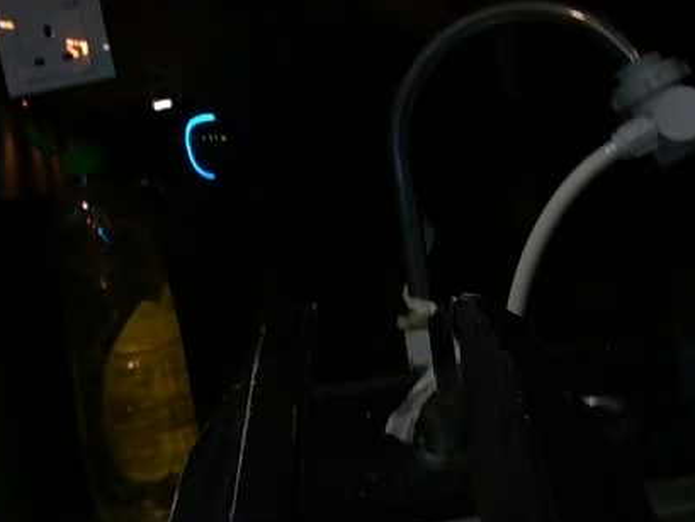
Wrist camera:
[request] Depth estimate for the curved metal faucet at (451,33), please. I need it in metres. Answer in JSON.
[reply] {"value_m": 0.397}
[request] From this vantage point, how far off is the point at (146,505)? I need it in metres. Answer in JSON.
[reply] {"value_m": 0.460}
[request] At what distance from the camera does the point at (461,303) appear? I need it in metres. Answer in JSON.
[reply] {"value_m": 0.109}
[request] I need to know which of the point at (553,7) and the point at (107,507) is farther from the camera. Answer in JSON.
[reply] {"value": "point at (107,507)"}
